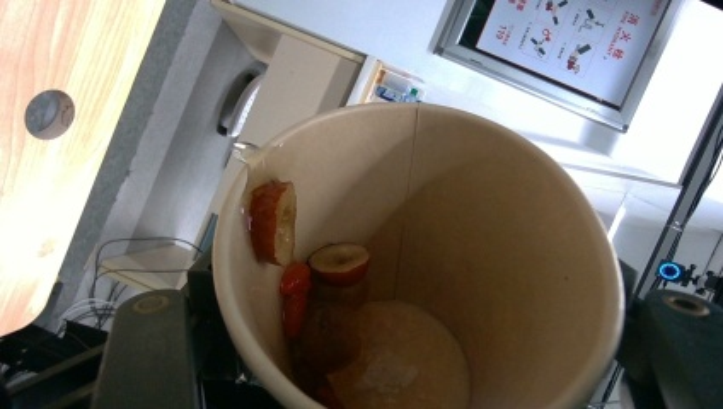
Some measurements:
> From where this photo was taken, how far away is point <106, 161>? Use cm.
Maybe 127 cm.
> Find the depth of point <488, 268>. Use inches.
Looks like 4 in.
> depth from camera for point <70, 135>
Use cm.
I'd estimate 38 cm.
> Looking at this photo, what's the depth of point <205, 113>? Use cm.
Approximately 175 cm.
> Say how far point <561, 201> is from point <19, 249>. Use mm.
Roughly 496 mm in a straight line.
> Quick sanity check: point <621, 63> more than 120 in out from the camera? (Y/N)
N
